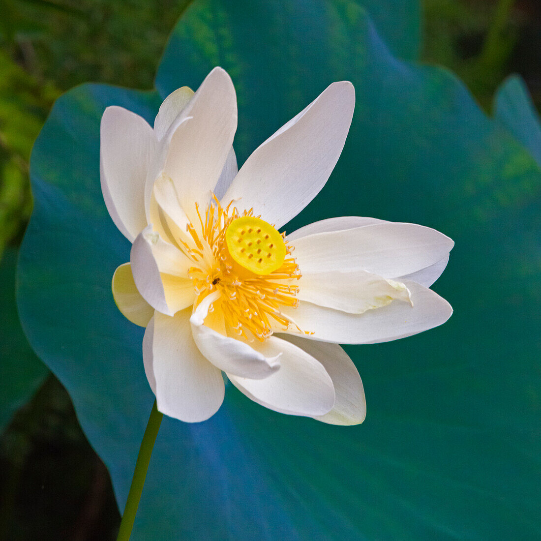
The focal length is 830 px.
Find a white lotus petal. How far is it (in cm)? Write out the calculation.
Position in the image: (371, 319)
Opposite edges: (275, 331), (452, 310)
Apparent size = √((452 - 275)² + (331 - 310)²) = 178 px
Actual size ≈ 8.0 cm
Distance = focal length · actual size / apparent size = 830 · 8.0 / 178 = 37.3 cm
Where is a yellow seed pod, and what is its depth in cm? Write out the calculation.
Position in the image: (255, 245)
Opposite edges: (230, 223), (281, 266)
Apparent size = √((281 - 230)² + (266 - 223)²) = 67 px
Actual size ≈ 3.0 cm
Distance = focal length · actual size / apparent size = 830 · 3.0 / 67 = 37.2 cm
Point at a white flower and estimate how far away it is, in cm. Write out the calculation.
Position in the image: (252, 265)
Opposite edges: (114, 108), (363, 419)
Apparent size = √((363 - 114)² + (419 - 108)²) = 398 px
Actual size ≈ 18.0 cm
Distance = focal length · actual size / apparent size = 830 · 18.0 / 398 = 37.5 cm
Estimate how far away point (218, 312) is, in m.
0.38
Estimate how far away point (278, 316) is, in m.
0.38
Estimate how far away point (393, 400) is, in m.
0.48
